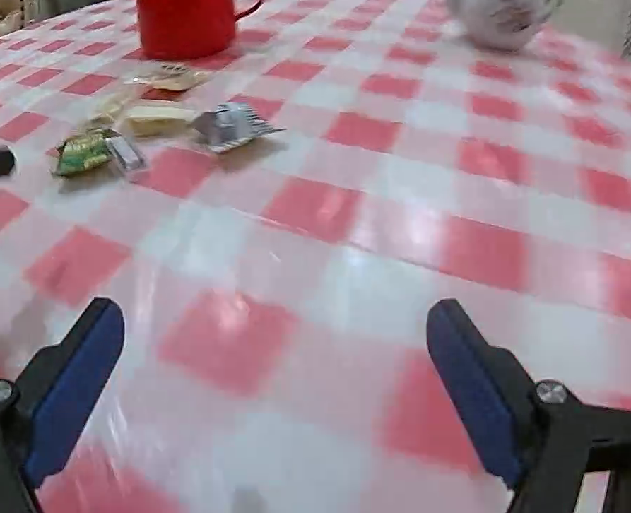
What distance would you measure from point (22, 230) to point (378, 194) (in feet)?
0.827

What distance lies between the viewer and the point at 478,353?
0.094 metres

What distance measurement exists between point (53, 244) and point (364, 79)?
34.9 cm

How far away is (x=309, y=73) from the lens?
447 mm

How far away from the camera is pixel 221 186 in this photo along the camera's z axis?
0.296 m

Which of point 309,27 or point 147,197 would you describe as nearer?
point 147,197

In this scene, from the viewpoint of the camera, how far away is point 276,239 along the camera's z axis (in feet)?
0.847

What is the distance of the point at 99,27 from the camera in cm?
63.6

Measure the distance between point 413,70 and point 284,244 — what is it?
0.321 m

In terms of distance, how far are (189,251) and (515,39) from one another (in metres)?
0.523

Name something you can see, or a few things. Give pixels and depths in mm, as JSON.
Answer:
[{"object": "silver packet", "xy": [234, 128], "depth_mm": 314}, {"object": "green packet", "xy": [89, 154], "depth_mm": 303}, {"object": "tan packet", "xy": [167, 76], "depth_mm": 410}, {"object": "pale packet", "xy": [156, 119], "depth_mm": 340}, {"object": "red-and-white checked table", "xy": [481, 184], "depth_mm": 300}, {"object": "white teapot", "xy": [502, 4], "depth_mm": 470}]

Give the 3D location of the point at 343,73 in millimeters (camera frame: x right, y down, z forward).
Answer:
(34, -201, 450)

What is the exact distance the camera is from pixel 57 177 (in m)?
0.301

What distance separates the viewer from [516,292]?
0.227 metres

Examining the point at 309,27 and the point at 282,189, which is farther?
the point at 309,27

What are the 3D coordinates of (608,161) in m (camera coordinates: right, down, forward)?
(0.272, -0.074, 0.328)

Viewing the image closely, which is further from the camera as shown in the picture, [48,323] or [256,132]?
[256,132]

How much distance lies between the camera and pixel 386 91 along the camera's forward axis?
414 millimetres
